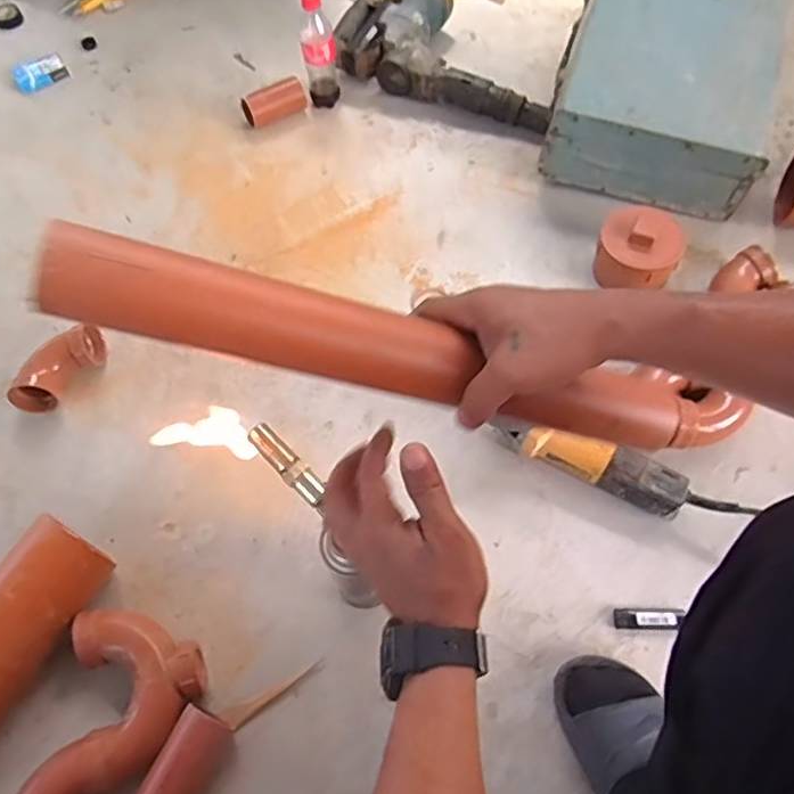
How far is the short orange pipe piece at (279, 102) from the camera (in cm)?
116.1
